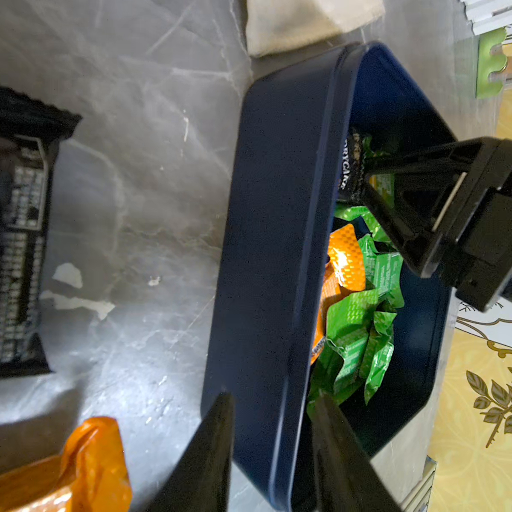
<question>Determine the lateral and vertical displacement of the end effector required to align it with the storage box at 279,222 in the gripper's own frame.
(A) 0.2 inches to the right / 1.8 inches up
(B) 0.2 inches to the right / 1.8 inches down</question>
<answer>A</answer>
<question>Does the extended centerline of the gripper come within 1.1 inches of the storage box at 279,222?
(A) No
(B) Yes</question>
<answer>A</answer>
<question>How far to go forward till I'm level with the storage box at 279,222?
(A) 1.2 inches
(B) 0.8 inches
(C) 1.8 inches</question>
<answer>C</answer>
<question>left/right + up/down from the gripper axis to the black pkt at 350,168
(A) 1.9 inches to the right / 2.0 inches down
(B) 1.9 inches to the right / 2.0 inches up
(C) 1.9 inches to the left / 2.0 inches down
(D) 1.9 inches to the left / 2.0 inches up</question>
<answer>B</answer>
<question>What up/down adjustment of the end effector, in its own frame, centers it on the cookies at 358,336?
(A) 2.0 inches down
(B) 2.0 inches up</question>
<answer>A</answer>
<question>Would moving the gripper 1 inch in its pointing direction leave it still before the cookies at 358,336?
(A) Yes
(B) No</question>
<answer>A</answer>
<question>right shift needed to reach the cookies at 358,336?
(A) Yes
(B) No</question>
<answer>A</answer>
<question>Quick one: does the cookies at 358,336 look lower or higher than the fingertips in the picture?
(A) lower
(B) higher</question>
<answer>B</answer>
